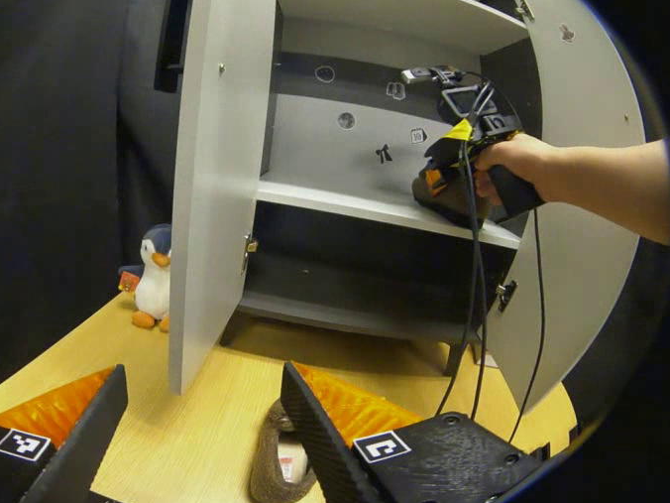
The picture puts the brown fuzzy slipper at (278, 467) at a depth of 28.7 centimeters.
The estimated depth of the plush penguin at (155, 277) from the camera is 50.4 centimeters.
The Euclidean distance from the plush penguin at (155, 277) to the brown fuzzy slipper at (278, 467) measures 42.6 centimeters.
